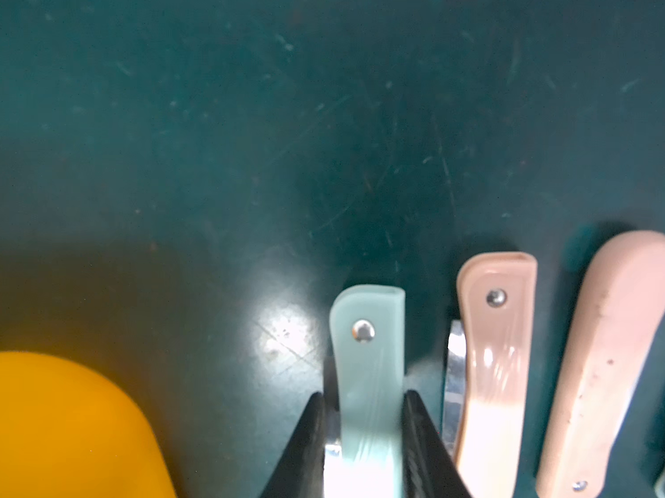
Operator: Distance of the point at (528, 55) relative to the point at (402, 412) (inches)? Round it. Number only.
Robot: 4
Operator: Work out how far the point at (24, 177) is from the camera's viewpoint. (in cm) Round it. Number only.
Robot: 9
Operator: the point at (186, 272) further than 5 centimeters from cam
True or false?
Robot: true
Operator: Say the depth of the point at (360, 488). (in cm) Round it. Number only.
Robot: 10
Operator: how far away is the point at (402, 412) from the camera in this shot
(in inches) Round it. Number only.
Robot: 4
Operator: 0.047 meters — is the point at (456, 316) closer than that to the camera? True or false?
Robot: false
